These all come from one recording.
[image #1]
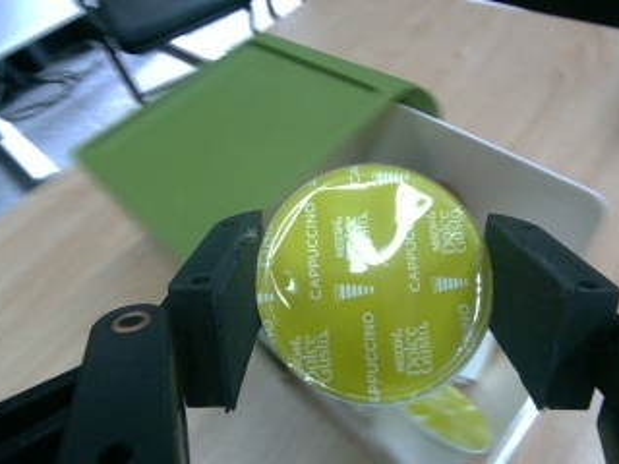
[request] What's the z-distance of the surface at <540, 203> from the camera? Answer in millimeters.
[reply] Roughly 194 millimetres.
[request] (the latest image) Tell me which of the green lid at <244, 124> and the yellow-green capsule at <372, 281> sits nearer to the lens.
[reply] The yellow-green capsule, I think.
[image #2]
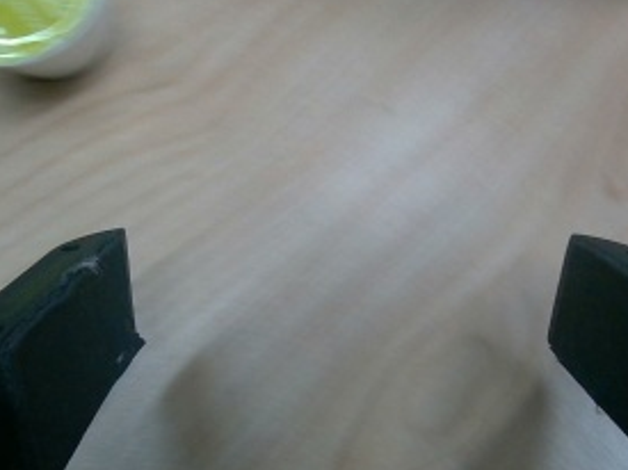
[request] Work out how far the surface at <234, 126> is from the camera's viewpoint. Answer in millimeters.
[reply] Somewhere near 148 millimetres.
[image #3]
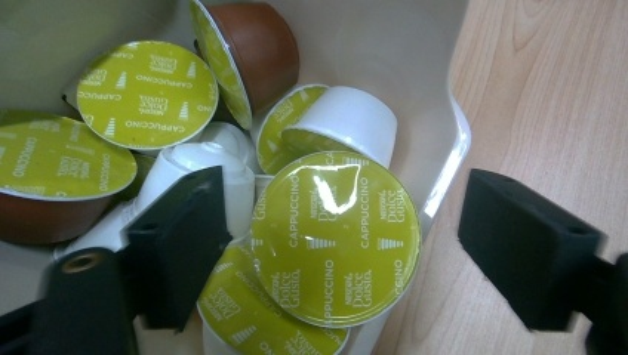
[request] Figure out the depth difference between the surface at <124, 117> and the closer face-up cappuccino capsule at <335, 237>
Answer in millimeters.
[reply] Roughly 41 millimetres.
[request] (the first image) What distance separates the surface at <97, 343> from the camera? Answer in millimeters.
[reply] The camera is 66 millimetres from the surface at <97, 343>.
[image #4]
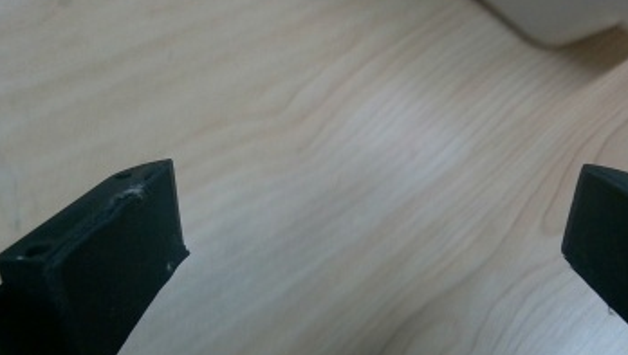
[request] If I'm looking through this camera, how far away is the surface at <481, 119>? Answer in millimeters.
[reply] It's about 182 millimetres away.
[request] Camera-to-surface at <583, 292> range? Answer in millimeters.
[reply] About 143 millimetres.
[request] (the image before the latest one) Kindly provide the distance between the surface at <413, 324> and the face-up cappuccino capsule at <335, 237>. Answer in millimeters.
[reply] Estimated: 95 millimetres.
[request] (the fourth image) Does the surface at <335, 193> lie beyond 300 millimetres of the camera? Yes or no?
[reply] No
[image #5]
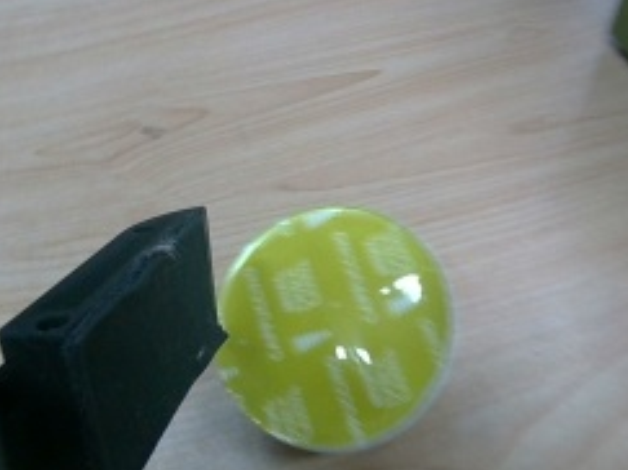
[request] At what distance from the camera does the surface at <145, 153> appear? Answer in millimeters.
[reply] Close to 215 millimetres.
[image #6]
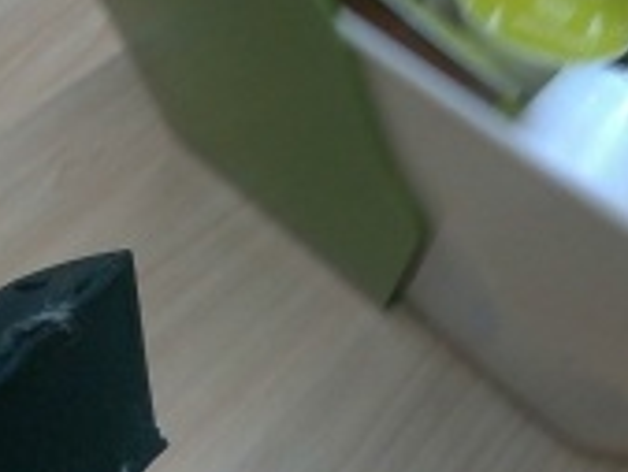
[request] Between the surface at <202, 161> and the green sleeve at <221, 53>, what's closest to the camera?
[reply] The green sleeve at <221, 53>, by the look of it.
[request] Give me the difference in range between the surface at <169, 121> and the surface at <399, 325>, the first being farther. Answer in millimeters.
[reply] Depth difference is 66 millimetres.
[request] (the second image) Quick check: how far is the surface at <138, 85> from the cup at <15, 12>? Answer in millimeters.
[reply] Just about 38 millimetres.
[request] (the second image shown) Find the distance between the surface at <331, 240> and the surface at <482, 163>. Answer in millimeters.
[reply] Roughly 47 millimetres.
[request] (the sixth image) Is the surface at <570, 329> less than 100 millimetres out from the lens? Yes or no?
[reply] No
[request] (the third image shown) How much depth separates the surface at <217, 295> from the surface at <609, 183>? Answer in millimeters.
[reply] Just about 63 millimetres.
